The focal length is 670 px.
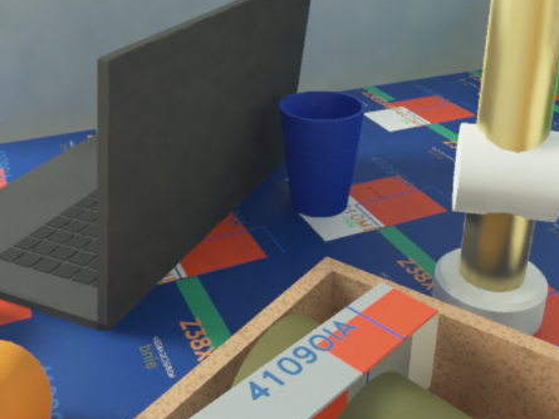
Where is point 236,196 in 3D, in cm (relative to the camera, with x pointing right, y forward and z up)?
(-4.0, 64.2, 1.3)

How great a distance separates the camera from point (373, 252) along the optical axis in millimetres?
585

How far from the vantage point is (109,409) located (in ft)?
1.423

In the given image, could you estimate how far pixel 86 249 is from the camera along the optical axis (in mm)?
568

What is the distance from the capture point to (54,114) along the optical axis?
830mm

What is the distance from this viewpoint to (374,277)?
16.69 inches

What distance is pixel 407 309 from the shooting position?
0.366 m

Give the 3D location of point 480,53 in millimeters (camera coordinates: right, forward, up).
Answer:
(326, 1064, 253)

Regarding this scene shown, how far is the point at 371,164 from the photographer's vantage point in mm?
736

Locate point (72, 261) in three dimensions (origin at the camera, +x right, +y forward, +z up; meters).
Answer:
(-0.166, 0.552, -0.041)

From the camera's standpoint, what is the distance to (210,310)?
0.518m

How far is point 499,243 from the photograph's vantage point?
0.458 metres
